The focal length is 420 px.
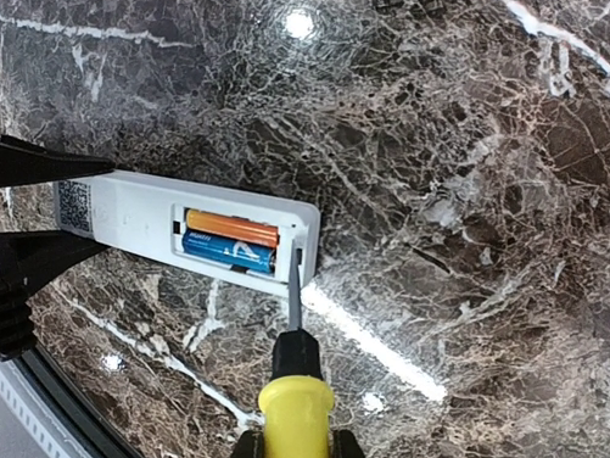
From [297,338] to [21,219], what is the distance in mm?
252

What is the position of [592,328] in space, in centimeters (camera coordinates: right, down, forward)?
(11.8, 4.0, 14.0)

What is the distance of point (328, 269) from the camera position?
17.7 cm

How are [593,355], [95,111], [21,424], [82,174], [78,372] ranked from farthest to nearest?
[21,424] > [78,372] > [95,111] > [82,174] > [593,355]

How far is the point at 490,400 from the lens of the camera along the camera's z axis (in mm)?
159

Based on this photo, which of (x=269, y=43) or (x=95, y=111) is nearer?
(x=269, y=43)

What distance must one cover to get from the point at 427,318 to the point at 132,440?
0.714 feet

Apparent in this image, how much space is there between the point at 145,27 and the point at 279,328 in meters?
0.168

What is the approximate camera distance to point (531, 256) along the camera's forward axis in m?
0.146

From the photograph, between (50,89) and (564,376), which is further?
(50,89)

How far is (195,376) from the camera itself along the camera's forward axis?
213 millimetres

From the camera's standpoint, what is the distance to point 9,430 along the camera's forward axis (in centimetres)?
32.4

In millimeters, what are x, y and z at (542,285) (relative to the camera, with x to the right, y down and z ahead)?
(94, 22, 146)

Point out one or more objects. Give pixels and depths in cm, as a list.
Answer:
- batteries [229, 244]: 17.0 cm
- yellow screwdriver [294, 430]: 8.1 cm
- remote [150, 213]: 17.8 cm

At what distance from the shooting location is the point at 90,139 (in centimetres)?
21.4

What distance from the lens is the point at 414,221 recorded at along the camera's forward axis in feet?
0.527

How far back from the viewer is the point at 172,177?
197 mm

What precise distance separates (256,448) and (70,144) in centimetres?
21.8
